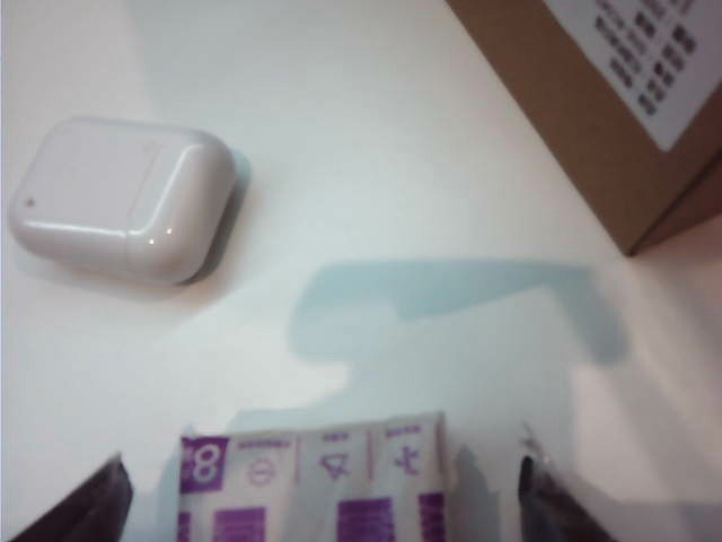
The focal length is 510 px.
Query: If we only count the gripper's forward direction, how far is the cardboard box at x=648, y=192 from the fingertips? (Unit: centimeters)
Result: 4.1
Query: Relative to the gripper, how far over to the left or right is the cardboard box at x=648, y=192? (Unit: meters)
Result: right by 0.068
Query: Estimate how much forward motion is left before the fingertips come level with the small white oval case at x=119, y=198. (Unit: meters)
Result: 0.055
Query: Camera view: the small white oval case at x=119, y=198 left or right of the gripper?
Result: left
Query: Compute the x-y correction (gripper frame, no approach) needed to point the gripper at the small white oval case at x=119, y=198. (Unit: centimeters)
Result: left by 5.3, then up by 3.4
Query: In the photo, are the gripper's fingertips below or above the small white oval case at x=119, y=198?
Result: below
